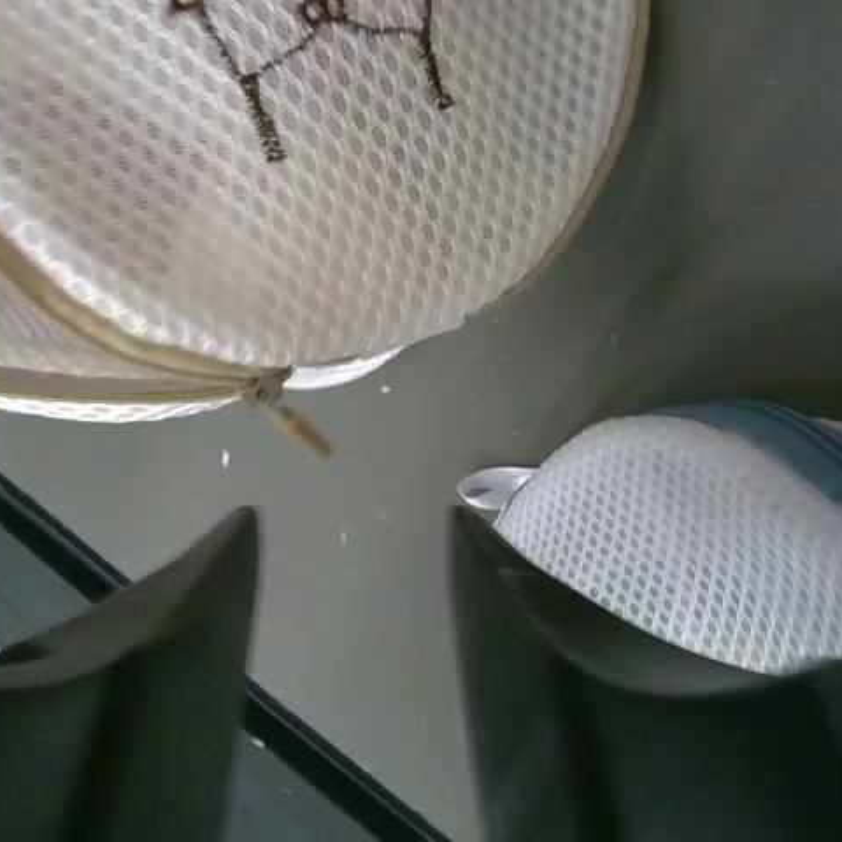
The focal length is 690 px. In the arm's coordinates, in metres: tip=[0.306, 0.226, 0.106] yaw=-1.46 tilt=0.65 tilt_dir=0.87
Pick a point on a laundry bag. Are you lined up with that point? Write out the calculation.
Laundry bag: at (755, 534)
Spot straight below the gripper: (487, 387)
Gap right in the picture ≈ 0.079 m
Gap up in the picture ≈ 0.000 m
Picture right, in the arm's axes = (cos(yaw), sin(yaw)) = (cos(-1.46), sin(-1.46)) = (0.111, -0.994)
Picture up, in the arm's axes = (-sin(yaw), cos(yaw)) = (0.994, 0.111)
Move = gap right × picture right + gap up × picture up = 0.079 × (0.111, -0.994) + 0.000 × (0.994, 0.111) = (0.009, -0.079) m
New position = tip + move = (0.306, 0.226) + (0.009, -0.079) = (0.315, 0.147) m
Distance to move = √(0.009² + (-0.079)²) = 0.080 m
Lined up (within 0.02 m)? 0.080 ≥ 0.02, so no
